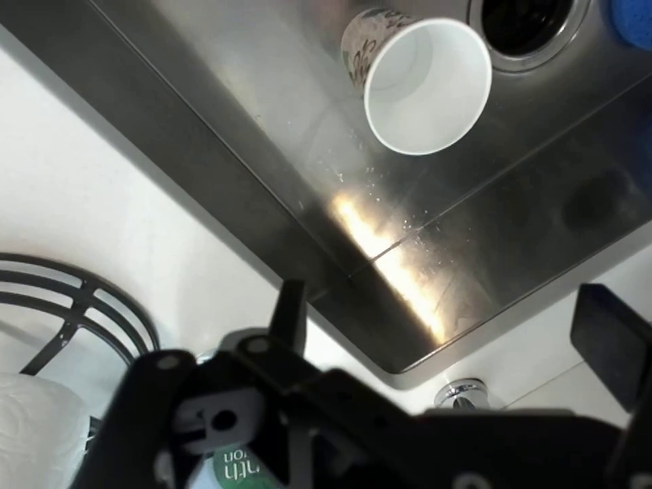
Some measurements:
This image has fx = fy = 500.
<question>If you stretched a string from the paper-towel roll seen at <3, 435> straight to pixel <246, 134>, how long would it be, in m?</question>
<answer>It's about 0.283 metres.</answer>
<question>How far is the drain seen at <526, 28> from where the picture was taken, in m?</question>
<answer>Around 0.438 metres.</answer>
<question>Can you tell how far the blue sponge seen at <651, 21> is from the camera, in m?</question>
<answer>Maybe 0.425 metres.</answer>
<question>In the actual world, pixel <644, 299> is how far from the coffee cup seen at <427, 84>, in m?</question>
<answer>I get 0.253 metres.</answer>
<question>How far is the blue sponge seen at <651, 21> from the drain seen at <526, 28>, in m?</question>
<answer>Around 0.107 metres.</answer>
